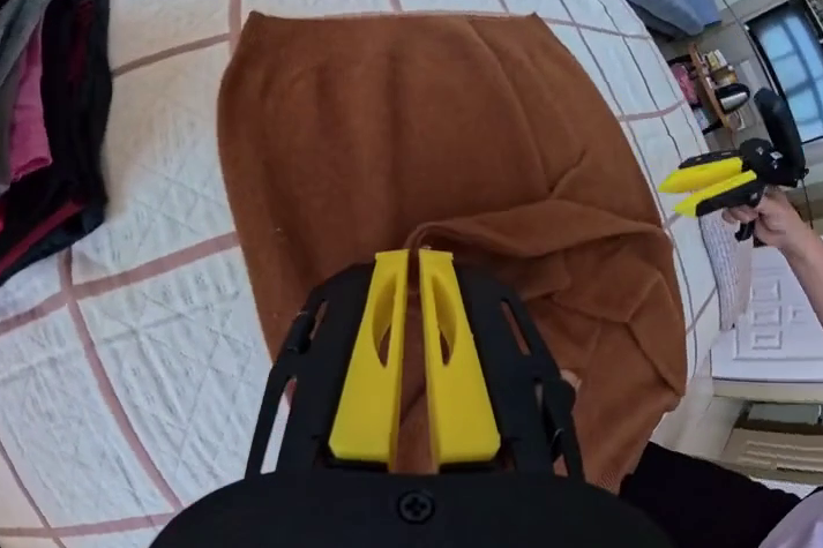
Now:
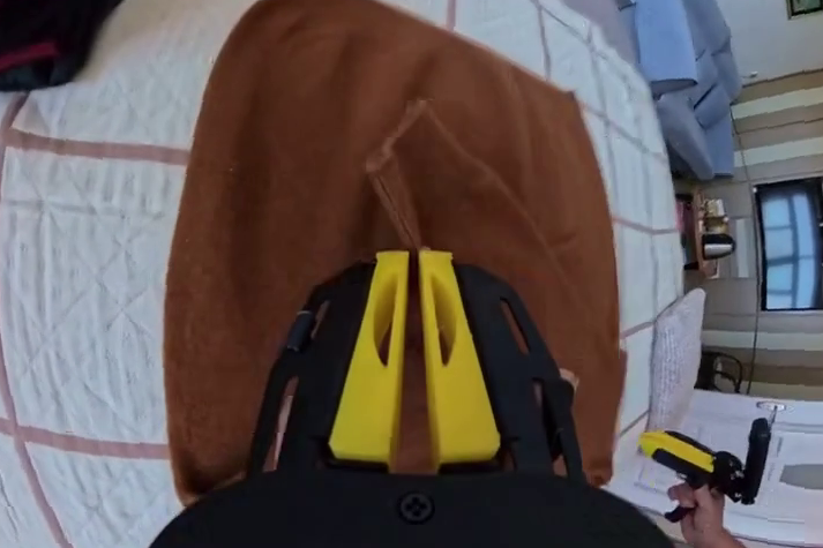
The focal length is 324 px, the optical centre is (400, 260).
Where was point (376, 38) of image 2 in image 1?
[340, 56]
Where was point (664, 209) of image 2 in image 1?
[664, 86]
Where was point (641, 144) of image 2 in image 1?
[618, 32]
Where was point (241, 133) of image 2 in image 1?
[271, 197]
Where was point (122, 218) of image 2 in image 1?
[208, 310]
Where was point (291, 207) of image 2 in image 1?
[339, 239]
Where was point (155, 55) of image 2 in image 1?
[161, 164]
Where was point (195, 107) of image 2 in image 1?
[221, 193]
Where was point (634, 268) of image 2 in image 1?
[655, 156]
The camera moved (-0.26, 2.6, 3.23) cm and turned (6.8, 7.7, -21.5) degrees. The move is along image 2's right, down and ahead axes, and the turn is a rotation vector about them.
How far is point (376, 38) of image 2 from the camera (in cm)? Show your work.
In image 1: (340, 56)
Lens distortion: too large to triangulate
Estimated depth ≈ 25.8 cm
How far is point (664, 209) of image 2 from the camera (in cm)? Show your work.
In image 1: (664, 86)
Lens distortion: too large to triangulate
Estimated depth ≈ 66.2 cm
